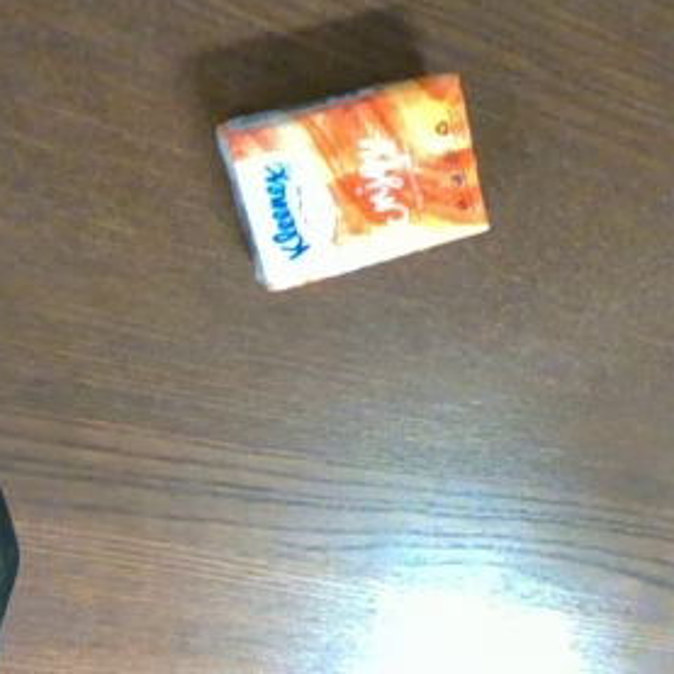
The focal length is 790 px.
What's the depth of the small orange Kleenex pack in this frame? Roughly is fine.
Answer:
9 in
Can I get the width of the small orange Kleenex pack? Roughly is fine.
Answer:
2 in
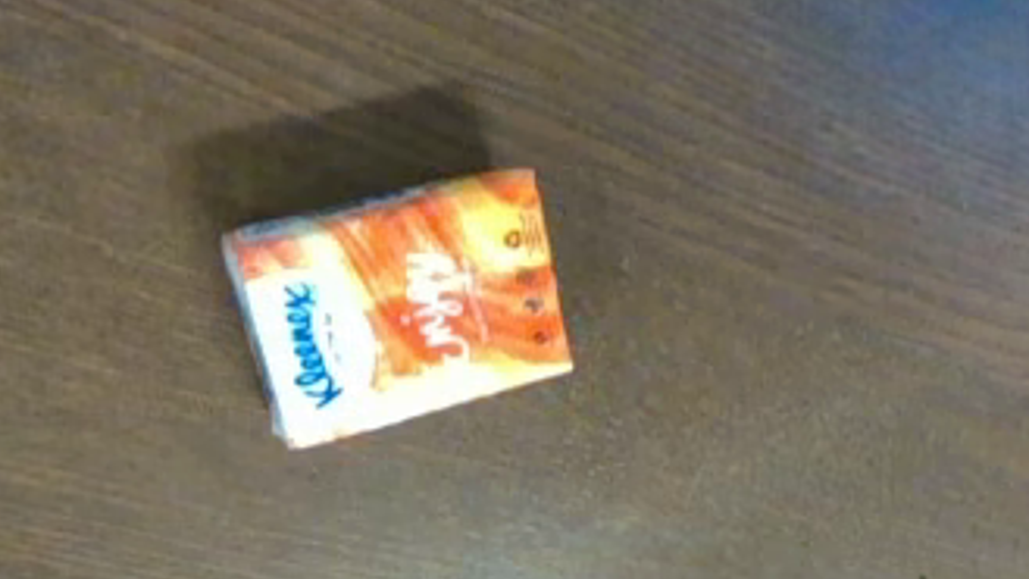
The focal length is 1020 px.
What's the depth of the small orange Kleenex pack in this frame? Roughly is fine.
Answer:
9 in
